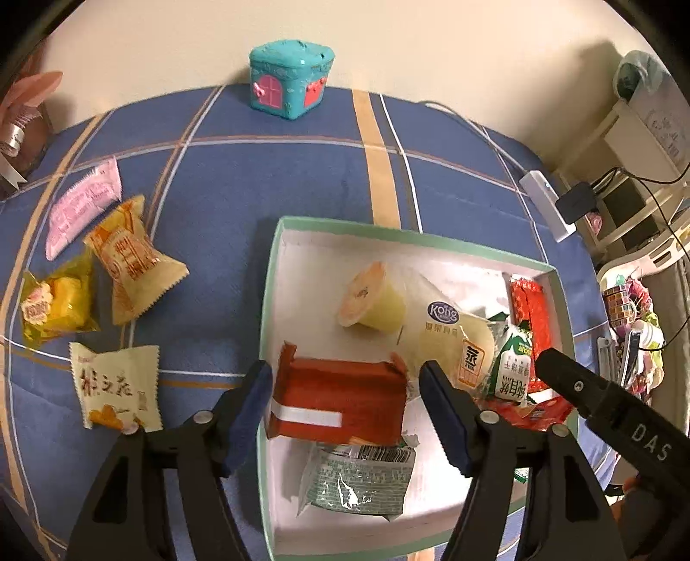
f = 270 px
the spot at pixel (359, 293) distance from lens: 17.3 cm.
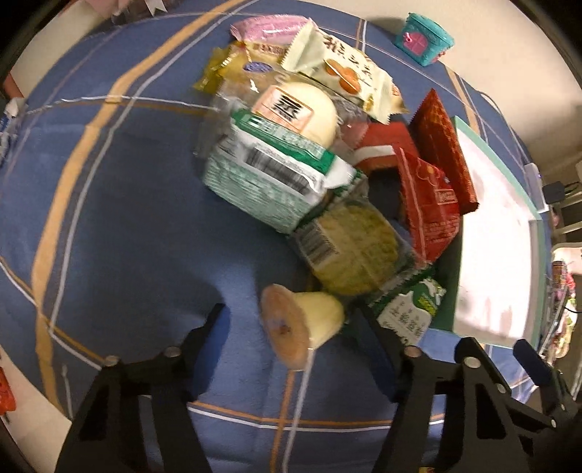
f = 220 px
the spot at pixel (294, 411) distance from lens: 12.5 cm.
